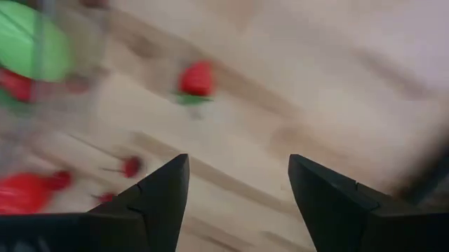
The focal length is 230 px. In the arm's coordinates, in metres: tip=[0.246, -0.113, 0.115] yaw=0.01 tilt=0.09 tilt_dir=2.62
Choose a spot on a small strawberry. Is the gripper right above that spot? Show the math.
Small strawberry: at (196, 79)
Where the gripper would land: (244, 105)
Gap right in the image ≈ -0.042 m
Gap up in the image ≈ 0.028 m
Image right, in the arm's axes = (cos(yaw), sin(yaw)) = (cos(0.01), sin(0.01)) = (1.000, 0.010)
Image up, in the arm's axes = (-sin(yaw), cos(yaw)) = (-0.010, 1.000)
Move = gap right × image right + gap up × image up = -0.042 × (1.000, 0.010) + 0.028 × (-0.010, 1.000) = (-0.042, 0.028) m
Target = tip + move = (0.246, -0.113) + (-0.042, 0.028) = (0.204, -0.085) m
Length of the move = √((-0.042)² + 0.028²) = 0.050 m
Lined up (within 0.02 m)? 0.050 ≥ 0.02, so no
